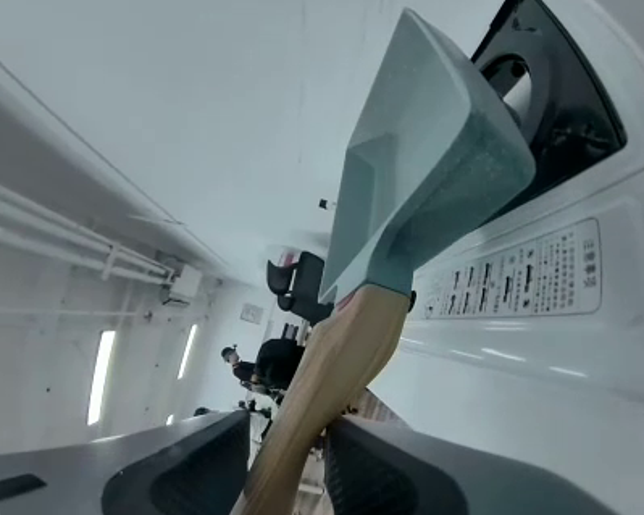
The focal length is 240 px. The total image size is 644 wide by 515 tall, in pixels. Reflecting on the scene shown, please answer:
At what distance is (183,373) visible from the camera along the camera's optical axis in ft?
15.525

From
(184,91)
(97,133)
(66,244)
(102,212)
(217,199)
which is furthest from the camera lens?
(102,212)

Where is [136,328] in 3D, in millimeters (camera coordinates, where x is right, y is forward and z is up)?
(-3539, 3700, -1264)

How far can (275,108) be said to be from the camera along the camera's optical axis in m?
0.638

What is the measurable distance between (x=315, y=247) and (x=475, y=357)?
1.642 meters

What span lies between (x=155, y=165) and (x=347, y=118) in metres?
1.034

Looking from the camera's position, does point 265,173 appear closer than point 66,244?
Yes

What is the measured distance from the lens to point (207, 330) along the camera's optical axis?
510.6cm

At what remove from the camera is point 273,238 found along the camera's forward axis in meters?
1.877

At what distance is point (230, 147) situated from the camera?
0.858 metres

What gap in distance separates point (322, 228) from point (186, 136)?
852 mm

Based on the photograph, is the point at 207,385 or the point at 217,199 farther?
the point at 207,385

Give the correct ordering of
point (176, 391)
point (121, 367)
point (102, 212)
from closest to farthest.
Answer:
point (102, 212) < point (121, 367) < point (176, 391)

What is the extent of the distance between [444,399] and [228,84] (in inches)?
31.72

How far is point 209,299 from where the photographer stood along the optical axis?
532.6 cm

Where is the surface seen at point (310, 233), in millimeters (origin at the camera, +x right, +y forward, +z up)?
(-70, 1559, 155)

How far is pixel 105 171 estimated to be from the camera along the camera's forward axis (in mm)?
1235

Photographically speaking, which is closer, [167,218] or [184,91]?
[184,91]

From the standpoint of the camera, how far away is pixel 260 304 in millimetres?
5394

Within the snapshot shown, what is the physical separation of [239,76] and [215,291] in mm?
5536

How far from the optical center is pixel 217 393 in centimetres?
468.9

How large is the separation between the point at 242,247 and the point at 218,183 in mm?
1367

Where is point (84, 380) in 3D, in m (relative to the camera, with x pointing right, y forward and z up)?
(-3.640, 2.379, -1.768)
